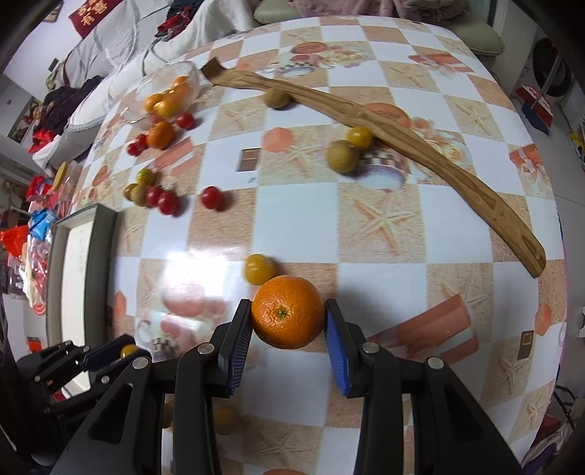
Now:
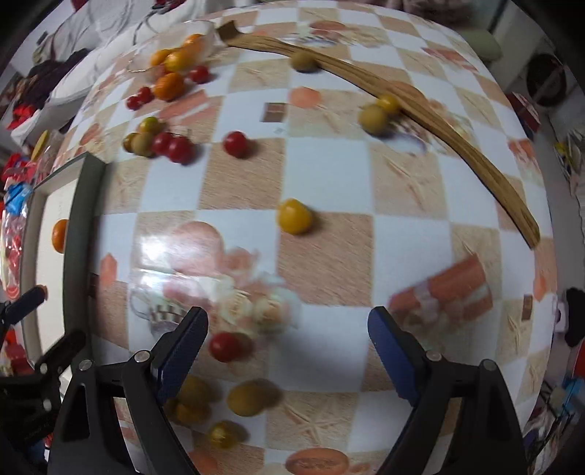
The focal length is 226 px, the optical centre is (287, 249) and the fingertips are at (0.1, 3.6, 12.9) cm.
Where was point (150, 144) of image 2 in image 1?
[145, 197]
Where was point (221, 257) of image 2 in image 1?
[203, 303]
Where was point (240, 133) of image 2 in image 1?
[215, 188]
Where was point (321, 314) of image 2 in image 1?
[286, 357]
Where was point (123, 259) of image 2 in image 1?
[130, 297]
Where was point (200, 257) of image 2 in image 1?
[187, 301]
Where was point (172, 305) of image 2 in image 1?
[168, 339]
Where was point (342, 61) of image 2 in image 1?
[316, 91]
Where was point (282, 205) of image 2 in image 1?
[247, 260]
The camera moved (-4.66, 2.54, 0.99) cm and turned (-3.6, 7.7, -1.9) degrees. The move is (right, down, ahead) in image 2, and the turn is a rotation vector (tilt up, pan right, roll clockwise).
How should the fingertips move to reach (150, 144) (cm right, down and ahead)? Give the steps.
In image 1: (145, 197)
Lens distortion: significant, but it mostly cancels in the depth
Corrected for the turn = (145, 197) rotated by (3.6, -7.7, 1.9) degrees = (97, 170)
Shift in x = 97 - 150 = -53 px
Pixels from centre = 97 - 287 = -190 px
Depth = (focal length · move right - pixels from centre · move ahead) / shift = (226 · (-4.66) - (-190) · 0.99) / (-53) = (-1053.16 - (-188.1)) / (-53) = -865.06 / (-53) = 16.3 cm
Right of the camera ≈ -12.5 cm
Down from the camera ≈ -9.6 cm
Offset = (right, down, depth) - fingertips = (-12.5, -9.6, 16.3) - (0.1, 3.6, 12.9) = (-12.6, -13.2, 3.4) cm
Between the fingers? no
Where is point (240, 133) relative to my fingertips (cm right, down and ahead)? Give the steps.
In image 1: (215, 188)
Lens distortion: significant, but it mostly cancels in the depth
Corrected for the turn = (215, 188) rotated by (3.6, -7.7, 1.9) degrees = (180, 166)
Shift in x = 180 - 240 = -60 px
Pixels from centre = 180 - 287 = -107 px
Depth = (focal length · move right - pixels from centre · move ahead) / shift = (226 · (-4.66) - (-107) · 0.99) / (-60) = (-1053.16 - (-105.93)) / (-60) = -947.23 / (-60) = 15.8 cm
Right of the camera ≈ -3.6 cm
Down from the camera ≈ -9.2 cm
Offset = (right, down, depth) - fingertips = (-3.6, -9.2, 15.8) - (0.1, 3.6, 12.9) = (-3.7, -12.8, 2.9) cm
Between the fingers? no
